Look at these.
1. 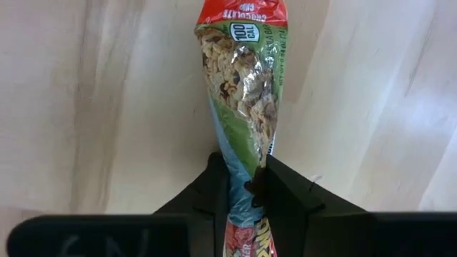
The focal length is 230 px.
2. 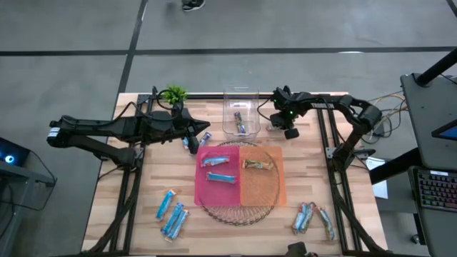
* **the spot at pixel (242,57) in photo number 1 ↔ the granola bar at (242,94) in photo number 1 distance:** 13 mm
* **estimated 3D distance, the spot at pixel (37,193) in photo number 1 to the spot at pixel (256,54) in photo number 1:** 112 mm
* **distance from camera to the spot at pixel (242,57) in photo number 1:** 81 mm
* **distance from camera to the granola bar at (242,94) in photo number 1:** 82 mm
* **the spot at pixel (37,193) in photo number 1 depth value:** 104 mm
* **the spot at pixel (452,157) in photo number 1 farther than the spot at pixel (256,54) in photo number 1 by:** 44 mm
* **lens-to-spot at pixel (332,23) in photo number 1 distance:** 101 mm
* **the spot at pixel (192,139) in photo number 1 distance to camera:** 106 mm
